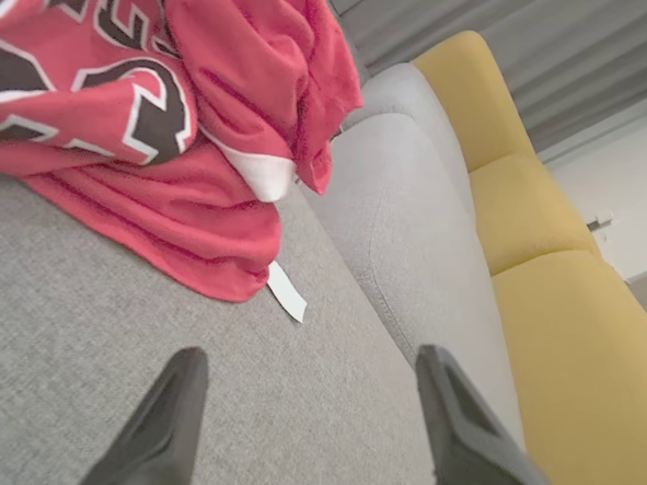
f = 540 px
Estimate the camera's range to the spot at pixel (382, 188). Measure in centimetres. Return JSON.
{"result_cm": 88.4}
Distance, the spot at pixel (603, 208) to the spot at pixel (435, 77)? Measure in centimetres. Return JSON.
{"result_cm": 101.9}
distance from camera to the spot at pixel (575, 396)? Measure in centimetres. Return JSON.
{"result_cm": 106.6}
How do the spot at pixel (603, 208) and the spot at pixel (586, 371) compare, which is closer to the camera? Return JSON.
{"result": "spot at pixel (586, 371)"}
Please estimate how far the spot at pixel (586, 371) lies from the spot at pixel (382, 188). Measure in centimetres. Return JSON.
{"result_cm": 63.0}
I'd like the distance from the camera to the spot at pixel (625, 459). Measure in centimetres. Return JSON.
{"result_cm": 87.3}
